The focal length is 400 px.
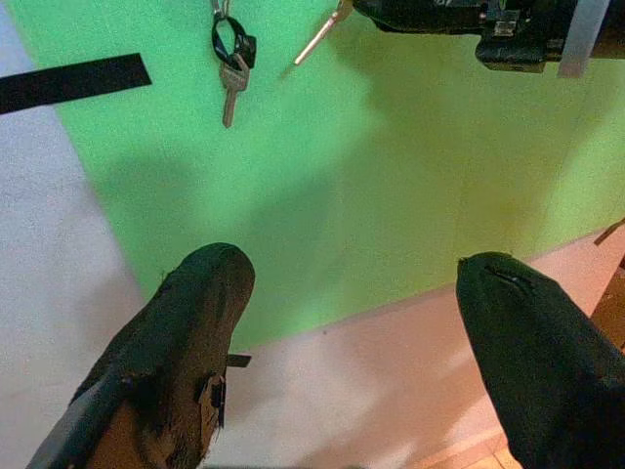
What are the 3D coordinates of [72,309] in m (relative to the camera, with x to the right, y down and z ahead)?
(-0.178, 0.055, 0.289)

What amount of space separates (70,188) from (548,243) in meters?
0.487

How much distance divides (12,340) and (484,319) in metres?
0.330

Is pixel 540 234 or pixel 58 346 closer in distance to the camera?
pixel 58 346

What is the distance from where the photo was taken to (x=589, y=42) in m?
0.149

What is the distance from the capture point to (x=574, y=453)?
6.0 cm

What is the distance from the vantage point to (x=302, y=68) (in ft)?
0.803

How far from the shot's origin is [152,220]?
0.268 meters

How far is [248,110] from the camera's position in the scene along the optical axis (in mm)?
248

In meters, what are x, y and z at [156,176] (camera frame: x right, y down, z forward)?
(-0.101, -0.036, 0.251)

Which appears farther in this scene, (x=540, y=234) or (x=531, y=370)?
(x=540, y=234)

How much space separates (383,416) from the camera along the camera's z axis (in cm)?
59.5

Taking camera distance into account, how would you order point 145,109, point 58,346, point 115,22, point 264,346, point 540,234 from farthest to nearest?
point 540,234 → point 264,346 → point 58,346 → point 145,109 → point 115,22

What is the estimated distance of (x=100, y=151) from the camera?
0.757 feet

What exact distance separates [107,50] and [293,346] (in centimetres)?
30.5

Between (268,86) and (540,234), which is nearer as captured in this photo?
(268,86)

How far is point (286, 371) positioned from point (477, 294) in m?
0.371

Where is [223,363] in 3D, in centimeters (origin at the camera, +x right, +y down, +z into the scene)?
(-2.0, 2.8, 8.5)

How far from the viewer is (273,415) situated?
478 millimetres

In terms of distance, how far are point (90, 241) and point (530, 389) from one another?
26.9cm

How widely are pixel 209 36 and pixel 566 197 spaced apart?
40.2 centimetres

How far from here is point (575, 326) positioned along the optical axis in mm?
67

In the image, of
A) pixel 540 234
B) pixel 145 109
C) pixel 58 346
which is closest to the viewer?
pixel 145 109
